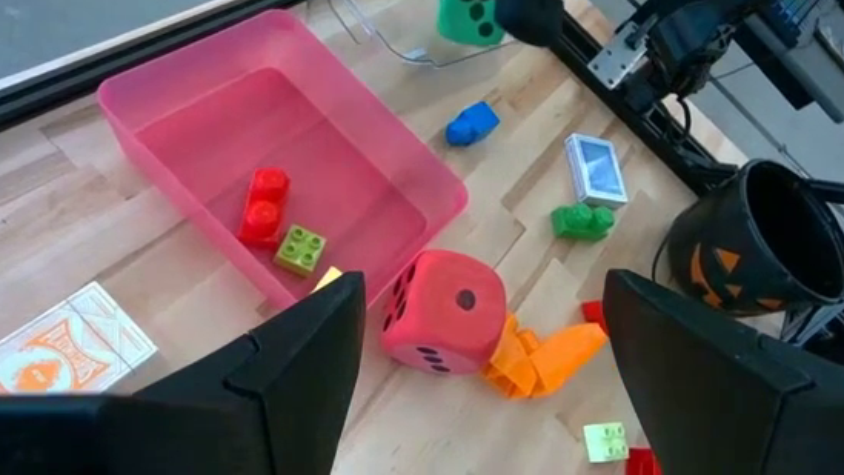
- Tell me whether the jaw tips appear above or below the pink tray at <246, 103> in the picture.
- below
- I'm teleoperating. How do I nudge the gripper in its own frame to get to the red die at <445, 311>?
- 1.0 cm to the left; 15.2 cm down; 23.3 cm forward
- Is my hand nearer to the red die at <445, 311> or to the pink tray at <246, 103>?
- the red die
